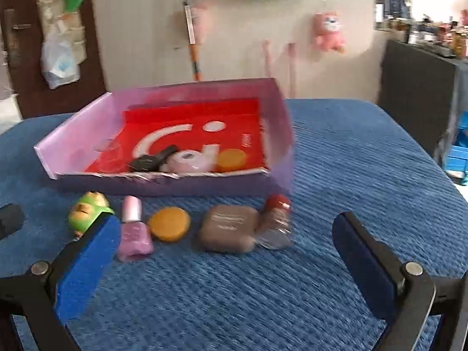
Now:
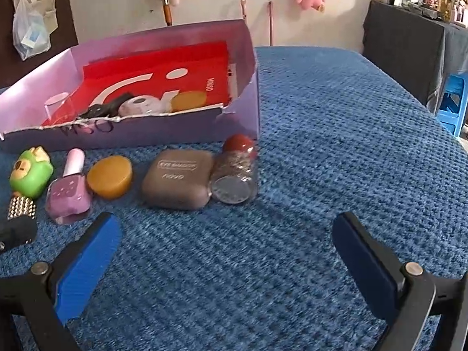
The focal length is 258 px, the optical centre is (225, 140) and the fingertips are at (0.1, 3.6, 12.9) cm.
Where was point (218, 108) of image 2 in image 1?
[262, 172]
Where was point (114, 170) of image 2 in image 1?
[173, 220]
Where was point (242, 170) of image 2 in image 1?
[281, 224]
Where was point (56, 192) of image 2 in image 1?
[123, 236]
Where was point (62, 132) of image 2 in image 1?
[119, 180]
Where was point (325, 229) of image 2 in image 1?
[342, 269]
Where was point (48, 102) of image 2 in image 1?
[97, 147]
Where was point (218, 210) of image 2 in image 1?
[261, 254]
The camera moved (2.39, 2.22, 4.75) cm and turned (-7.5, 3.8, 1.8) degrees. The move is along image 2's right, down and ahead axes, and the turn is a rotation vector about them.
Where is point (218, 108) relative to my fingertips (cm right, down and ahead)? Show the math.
Same point in image 1: (262, 172)
Lens distortion: small
Without the rotation = (262, 172) rotated by (7.5, -3.8, -1.8) degrees = (245, 137)
Parallax in y = 137 - 108 = 29 px
Pixels from centre = 137 - 140 = -3 px
Depth = (focal length × move down - pixels from centre × move ahead) / parallax = (258 × 2.22 - (-3) × 4.75) / 29 = (572.76 - (-14.25)) / 29 = 587.01 / 29 = 20.2 cm
Right of the camera = (x - centre x) × depth / focal length = (218 - 225) × 20.2 / 258 = -0.5 cm
Down from the camera = (y - centre y) × depth / focal length = (108 - 140) × 20.2 / 258 = -2.5 cm
From the fingertips = (right, down, depth) - fingertips = (-0.5, -2.5, 20.2) - (0.1, 3.6, 12.9) = (-0.6, -6.1, 7.3) cm
Is that point where the fingertips would close? no
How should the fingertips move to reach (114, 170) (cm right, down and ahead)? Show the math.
Same point in image 1: (173, 220)
Lens distortion: too large to triangulate
Depth ≈ 18.1 cm
Right of the camera ≈ -8.4 cm
Down from the camera ≈ 2.3 cm
From the fingertips = (right, down, depth) - fingertips = (-8.4, 2.3, 18.1) - (0.1, 3.6, 12.9) = (-8.5, -1.3, 5.2) cm
Is that point where the fingertips would close? no
